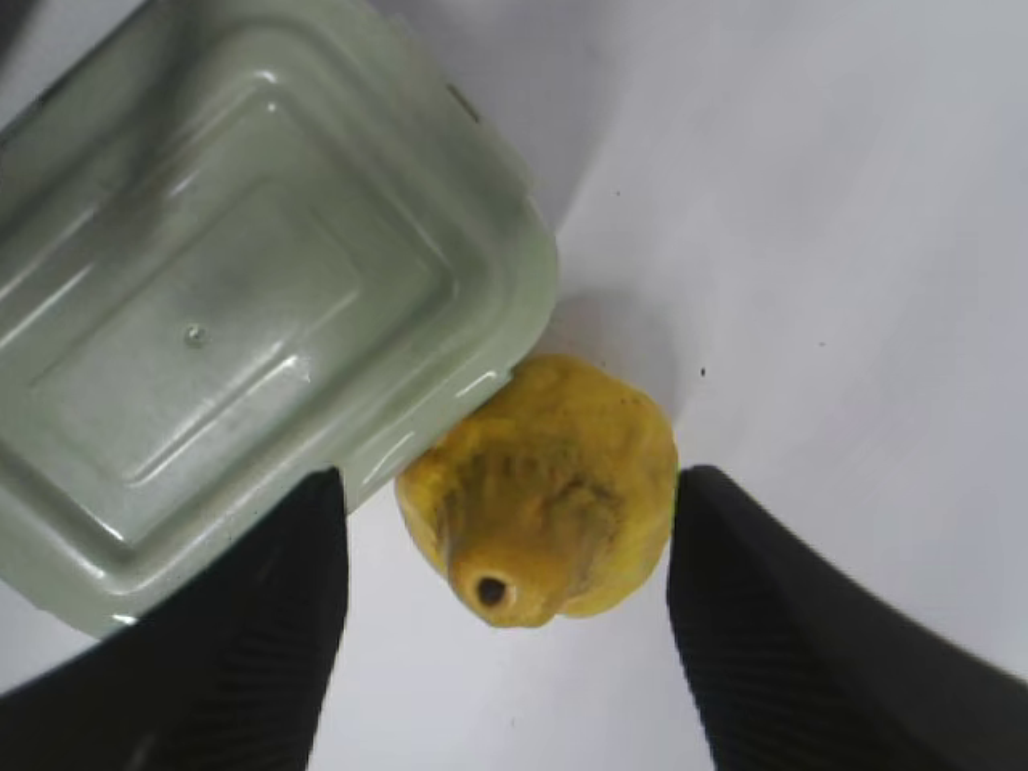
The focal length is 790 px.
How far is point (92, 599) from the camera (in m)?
0.186
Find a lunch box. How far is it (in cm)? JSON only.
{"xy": [243, 307], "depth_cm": 17.7}
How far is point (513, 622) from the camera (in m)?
0.170
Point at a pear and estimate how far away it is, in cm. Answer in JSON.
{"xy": [546, 484], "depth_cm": 18.6}
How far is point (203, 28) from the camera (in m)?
0.161
